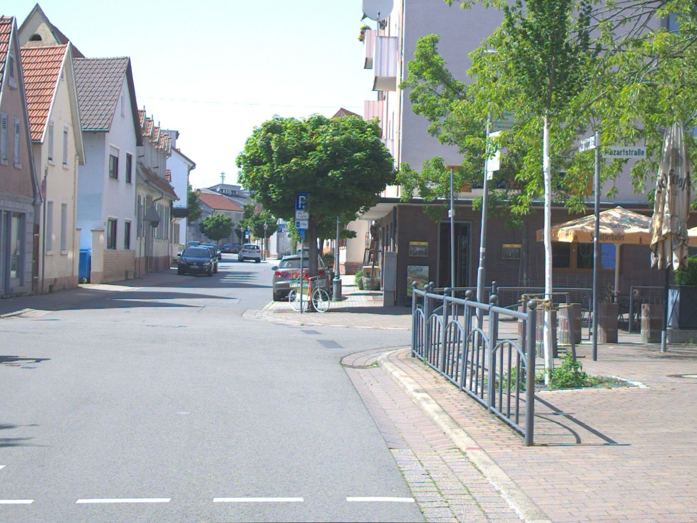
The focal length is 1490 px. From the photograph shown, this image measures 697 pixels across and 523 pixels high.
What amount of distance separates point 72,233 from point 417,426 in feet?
120

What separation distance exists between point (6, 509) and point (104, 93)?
5197cm

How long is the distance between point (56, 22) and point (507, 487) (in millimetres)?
61179

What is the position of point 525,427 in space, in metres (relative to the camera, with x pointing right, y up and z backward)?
(1.38, -1.29, -11.71)

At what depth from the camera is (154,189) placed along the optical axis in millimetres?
69101

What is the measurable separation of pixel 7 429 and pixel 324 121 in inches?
1035

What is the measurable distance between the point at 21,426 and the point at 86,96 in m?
37.5

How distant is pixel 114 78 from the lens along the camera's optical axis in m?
60.2

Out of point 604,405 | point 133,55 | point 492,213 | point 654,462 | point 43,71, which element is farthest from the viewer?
point 133,55

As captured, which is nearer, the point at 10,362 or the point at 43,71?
the point at 10,362

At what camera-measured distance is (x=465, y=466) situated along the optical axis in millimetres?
10159

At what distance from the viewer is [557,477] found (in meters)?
9.38

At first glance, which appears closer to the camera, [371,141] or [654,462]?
[654,462]

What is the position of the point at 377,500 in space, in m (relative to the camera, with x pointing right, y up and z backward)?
(0.17, -1.37, -8.62)

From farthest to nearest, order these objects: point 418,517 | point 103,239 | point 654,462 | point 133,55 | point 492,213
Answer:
point 133,55
point 103,239
point 492,213
point 654,462
point 418,517

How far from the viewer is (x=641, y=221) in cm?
3359

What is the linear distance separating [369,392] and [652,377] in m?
3.20

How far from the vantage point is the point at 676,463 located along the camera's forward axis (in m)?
9.97

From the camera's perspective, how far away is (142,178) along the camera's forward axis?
62.7 metres

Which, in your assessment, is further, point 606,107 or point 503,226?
point 503,226

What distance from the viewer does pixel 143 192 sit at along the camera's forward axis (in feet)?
209

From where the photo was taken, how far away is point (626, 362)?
62.1 feet

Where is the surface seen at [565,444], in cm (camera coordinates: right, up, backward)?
(160, -134, -1102)
